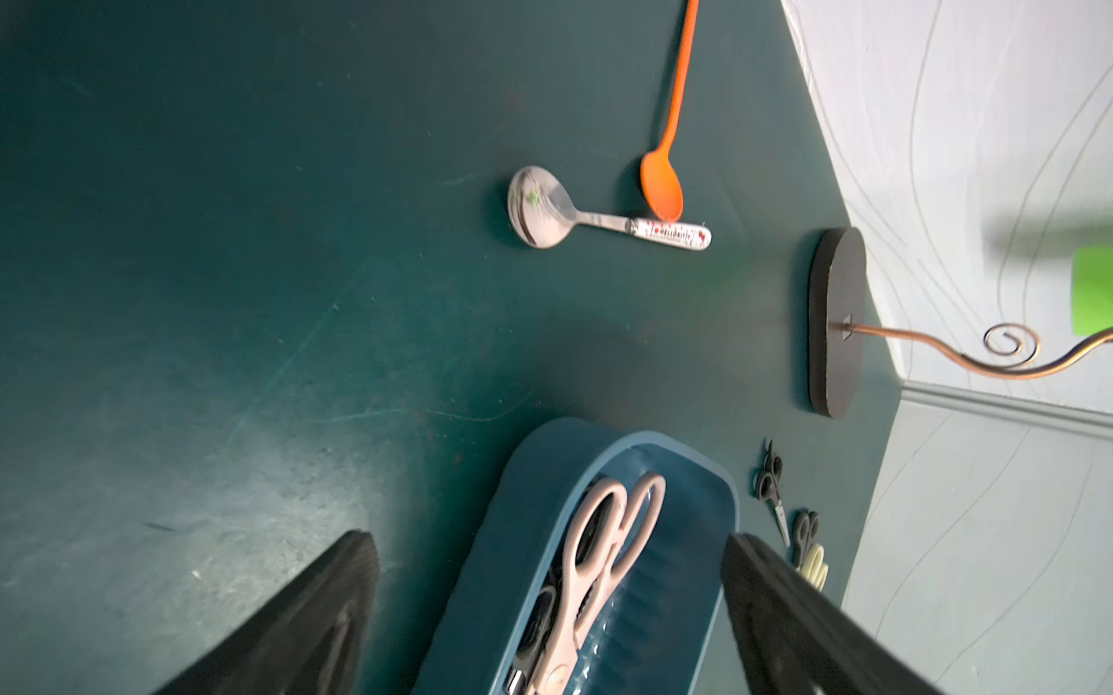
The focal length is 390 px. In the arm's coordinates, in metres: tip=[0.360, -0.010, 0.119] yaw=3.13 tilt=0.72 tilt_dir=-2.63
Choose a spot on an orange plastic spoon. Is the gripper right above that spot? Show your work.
Orange plastic spoon: at (662, 191)
Spot straight below the gripper: (410, 429)
Offset right in the picture ≈ 0.160 m
Offset up in the picture ≈ 0.117 m
Picture right, in the arm's axes = (cos(yaw), sin(yaw)) = (cos(3.13), sin(3.13)) = (-1.000, 0.012)
Picture up, in the arm's axes = (-sin(yaw), cos(yaw)) = (-0.012, -1.000)
Move = offset right * picture right + offset up * picture up = 0.160 * (-1.000, 0.012) + 0.117 * (-0.012, -1.000) = (-0.161, -0.115) m
Goal = tip + move = (0.360, -0.010) + (-0.161, -0.115) = (0.199, -0.125) m
Length of the move = sqrt((-0.161)^2 + (-0.115)^2) = 0.198 m
Lined up (within 0.02 m)? 0.198 >= 0.02, so no
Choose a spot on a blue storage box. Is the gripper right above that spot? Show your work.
Blue storage box: at (647, 640)
Spot straight below the gripper: (410, 429)
Offset right in the picture ≈ 0.137 m
Offset up in the picture ≈ -0.156 m
Picture right, in the arm's axes = (cos(yaw), sin(yaw)) = (cos(3.13), sin(3.13)) = (-1.000, 0.012)
Picture up, in the arm's axes = (-sin(yaw), cos(yaw)) = (-0.012, -1.000)
Move = offset right * picture right + offset up * picture up = 0.137 * (-1.000, 0.012) + (-0.156) * (-0.012, -1.000) = (-0.135, 0.158) m
Goal = tip + move = (0.360, -0.010) + (-0.135, 0.158) = (0.225, 0.148) m
Length of the move = sqrt((-0.135)^2 + 0.158^2) = 0.208 m
Lined up (within 0.02 m)? 0.208 >= 0.02, so no
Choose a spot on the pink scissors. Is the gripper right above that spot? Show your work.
Pink scissors: at (589, 580)
Spot straight below the gripper: (410, 429)
Offset right in the picture ≈ 0.086 m
Offset up in the picture ≈ -0.093 m
Picture right, in the arm's axes = (cos(yaw), sin(yaw)) = (cos(3.13), sin(3.13)) = (-1.000, 0.012)
Picture up, in the arm's axes = (-sin(yaw), cos(yaw)) = (-0.012, -1.000)
Move = offset right * picture right + offset up * picture up = 0.086 * (-1.000, 0.012) + (-0.093) * (-0.012, -1.000) = (-0.085, 0.094) m
Goal = tip + move = (0.360, -0.010) + (-0.085, 0.094) = (0.275, 0.084) m
Length of the move = sqrt((-0.085)^2 + 0.094^2) = 0.127 m
Lined up (within 0.02 m)? 0.127 >= 0.02, so no
